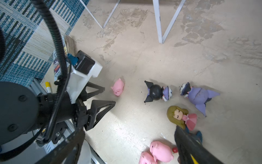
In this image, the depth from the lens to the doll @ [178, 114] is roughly 19.2 cm.
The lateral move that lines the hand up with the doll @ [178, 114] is 10.3 cm right.
